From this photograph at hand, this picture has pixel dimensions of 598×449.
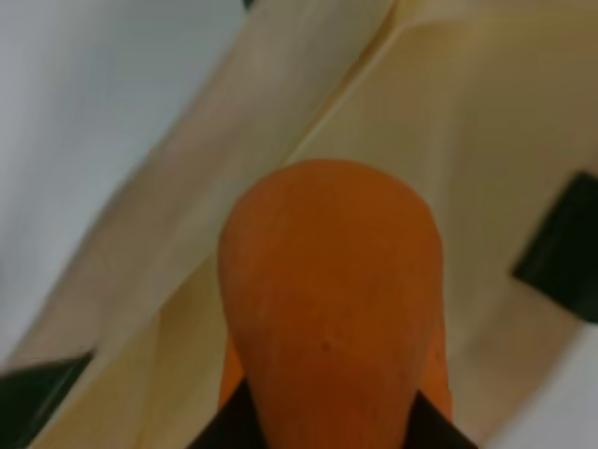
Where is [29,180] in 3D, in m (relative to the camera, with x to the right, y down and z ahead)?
(-0.176, -0.029, 0.373)

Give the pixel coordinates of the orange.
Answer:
[332,310]

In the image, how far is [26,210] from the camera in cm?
37.7

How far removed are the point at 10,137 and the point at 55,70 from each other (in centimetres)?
5.2

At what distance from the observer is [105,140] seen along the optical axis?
0.371 metres

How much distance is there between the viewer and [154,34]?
360mm

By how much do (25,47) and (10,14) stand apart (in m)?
0.020

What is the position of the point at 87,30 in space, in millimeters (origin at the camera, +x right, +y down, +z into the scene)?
(-132, -120, 355)

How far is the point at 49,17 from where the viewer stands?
34.9cm

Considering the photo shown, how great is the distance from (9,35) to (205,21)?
11.6cm

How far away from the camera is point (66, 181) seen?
1.233ft

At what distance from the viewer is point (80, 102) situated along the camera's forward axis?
0.365 metres

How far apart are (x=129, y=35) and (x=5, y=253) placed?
16.4 cm

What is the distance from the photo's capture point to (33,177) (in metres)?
0.373

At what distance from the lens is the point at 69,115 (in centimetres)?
36.6
